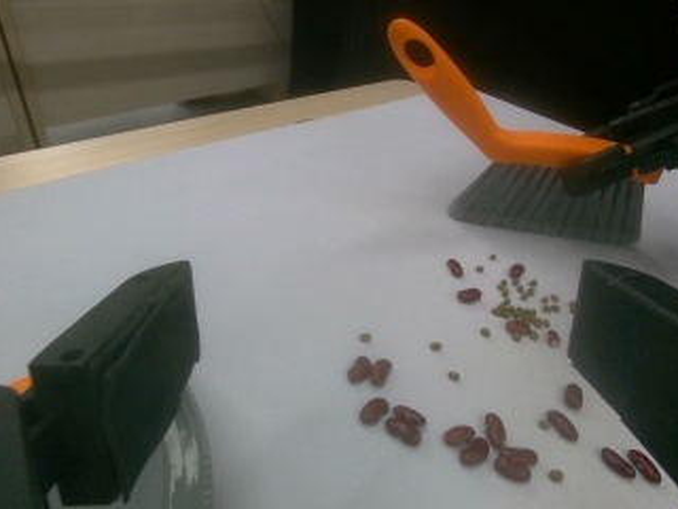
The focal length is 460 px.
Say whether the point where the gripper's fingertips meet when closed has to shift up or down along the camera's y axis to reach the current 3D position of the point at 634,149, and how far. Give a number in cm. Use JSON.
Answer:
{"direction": "up", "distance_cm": 7.2}

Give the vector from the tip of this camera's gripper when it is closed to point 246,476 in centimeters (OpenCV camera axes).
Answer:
(-4.7, 8.2, 7.1)

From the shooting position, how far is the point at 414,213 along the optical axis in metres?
0.357

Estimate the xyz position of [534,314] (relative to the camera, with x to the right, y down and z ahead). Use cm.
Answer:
(11.9, 3.7, 27.8)

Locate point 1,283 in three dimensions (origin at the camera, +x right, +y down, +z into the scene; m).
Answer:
(-0.185, 0.016, 0.251)

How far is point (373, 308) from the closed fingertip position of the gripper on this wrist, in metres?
0.157

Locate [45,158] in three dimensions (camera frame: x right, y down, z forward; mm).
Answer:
(-255, -84, 398)

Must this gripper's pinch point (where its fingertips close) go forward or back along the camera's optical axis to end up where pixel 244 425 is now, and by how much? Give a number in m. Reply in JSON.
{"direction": "forward", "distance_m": 0.088}

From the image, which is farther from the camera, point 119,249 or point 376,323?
point 119,249

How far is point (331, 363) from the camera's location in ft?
0.766

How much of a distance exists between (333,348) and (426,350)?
50mm

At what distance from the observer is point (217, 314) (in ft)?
0.823

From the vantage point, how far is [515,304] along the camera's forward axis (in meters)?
0.286

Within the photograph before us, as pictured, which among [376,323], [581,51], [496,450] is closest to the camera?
[496,450]

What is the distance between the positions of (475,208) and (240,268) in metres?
0.195

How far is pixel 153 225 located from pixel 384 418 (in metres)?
0.198

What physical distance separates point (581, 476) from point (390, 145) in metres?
0.333

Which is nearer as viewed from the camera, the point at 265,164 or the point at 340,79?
the point at 265,164

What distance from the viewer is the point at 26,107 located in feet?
4.034

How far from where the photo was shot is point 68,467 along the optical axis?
62 mm

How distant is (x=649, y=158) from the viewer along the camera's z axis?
27.8cm

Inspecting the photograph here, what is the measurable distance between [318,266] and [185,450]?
0.140 metres

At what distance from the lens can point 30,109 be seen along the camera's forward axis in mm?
1238

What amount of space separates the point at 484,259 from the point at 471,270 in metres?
0.018

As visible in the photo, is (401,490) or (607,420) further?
(607,420)

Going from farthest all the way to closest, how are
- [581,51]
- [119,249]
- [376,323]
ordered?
[581,51], [119,249], [376,323]

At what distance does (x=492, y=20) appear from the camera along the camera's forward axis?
992 millimetres
